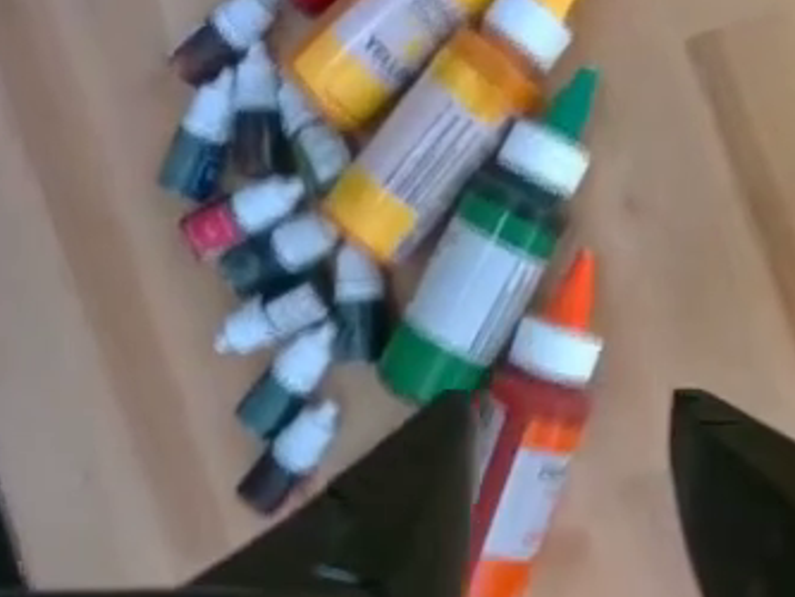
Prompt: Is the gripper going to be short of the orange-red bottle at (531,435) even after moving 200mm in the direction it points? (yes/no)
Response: no

